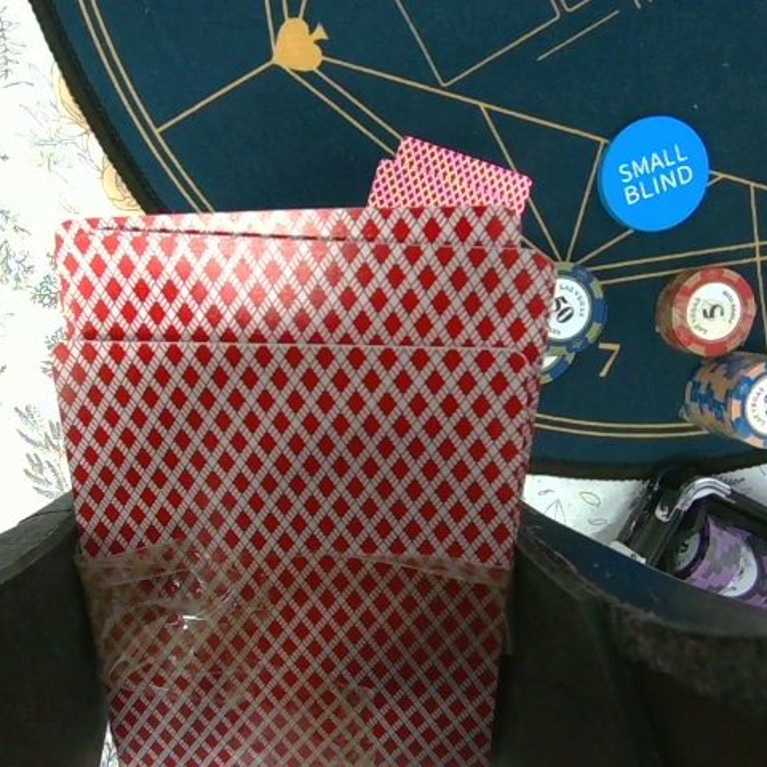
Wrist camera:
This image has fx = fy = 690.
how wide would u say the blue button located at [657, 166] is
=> 2.0 in
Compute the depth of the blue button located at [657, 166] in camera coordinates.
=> 12.1 in
